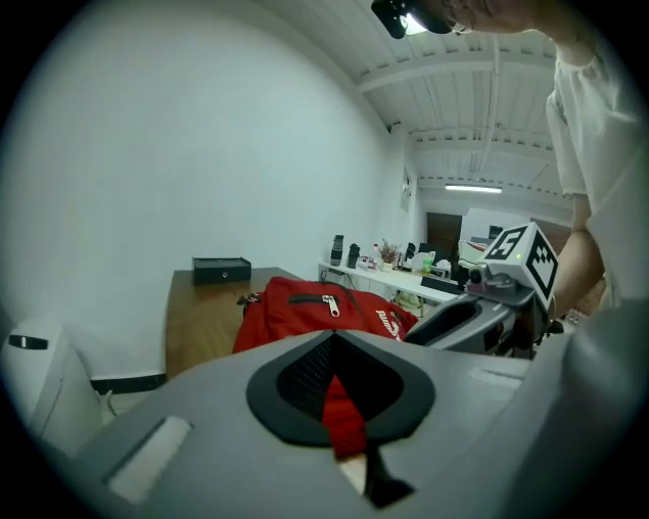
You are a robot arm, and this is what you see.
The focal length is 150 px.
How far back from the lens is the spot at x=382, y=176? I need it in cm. 180.7 centimetres
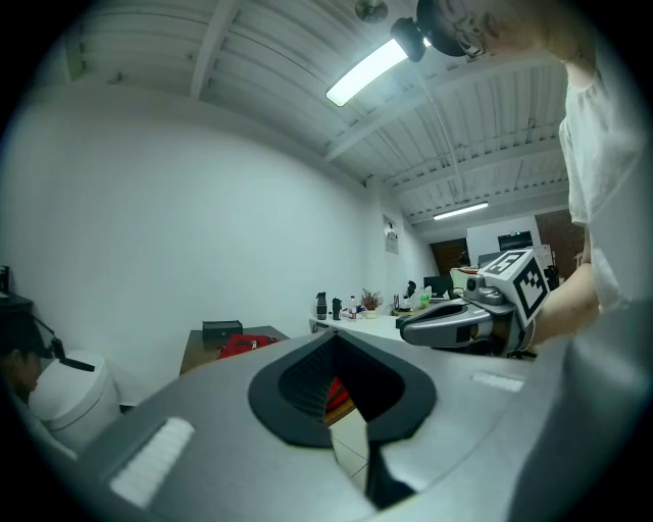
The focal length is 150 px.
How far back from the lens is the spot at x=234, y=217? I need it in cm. 104.7 centimetres
